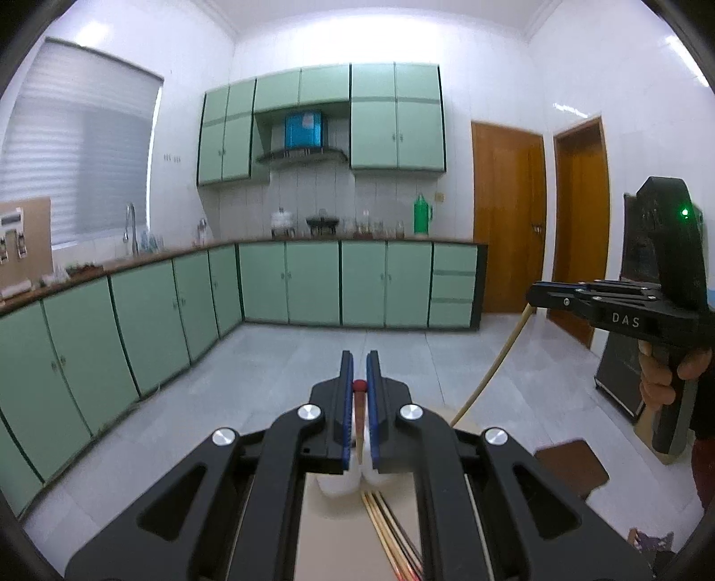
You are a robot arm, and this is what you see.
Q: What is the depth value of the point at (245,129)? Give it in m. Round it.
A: ~2.1 m
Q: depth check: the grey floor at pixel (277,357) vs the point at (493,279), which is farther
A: the point at (493,279)
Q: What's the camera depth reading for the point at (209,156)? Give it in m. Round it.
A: ~2.1 m
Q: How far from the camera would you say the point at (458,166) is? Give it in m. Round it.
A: ~2.4 m
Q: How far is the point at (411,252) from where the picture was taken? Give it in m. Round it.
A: ~2.1 m
